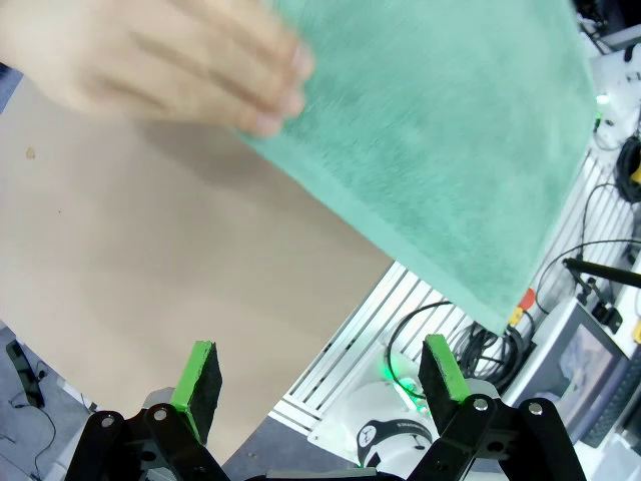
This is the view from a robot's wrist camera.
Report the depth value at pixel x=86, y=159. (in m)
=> 0.400 m
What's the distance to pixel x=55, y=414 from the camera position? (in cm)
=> 131.7 cm
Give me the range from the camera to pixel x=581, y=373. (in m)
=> 0.629 m
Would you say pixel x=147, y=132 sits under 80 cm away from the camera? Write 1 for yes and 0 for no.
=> 1
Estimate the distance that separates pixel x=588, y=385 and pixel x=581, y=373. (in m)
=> 0.060 m
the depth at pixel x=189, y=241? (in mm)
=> 430 mm
